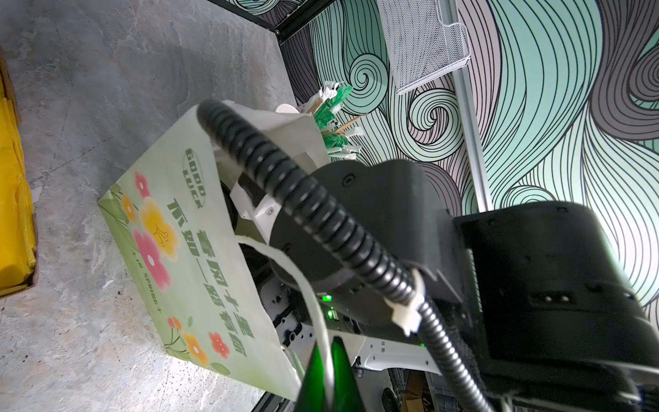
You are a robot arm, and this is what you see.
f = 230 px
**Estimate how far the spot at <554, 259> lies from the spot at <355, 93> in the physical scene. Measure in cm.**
67.1 cm

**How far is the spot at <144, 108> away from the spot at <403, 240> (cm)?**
43.2 cm

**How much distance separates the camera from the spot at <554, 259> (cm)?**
10.0 cm

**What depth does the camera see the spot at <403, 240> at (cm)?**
6.8 cm

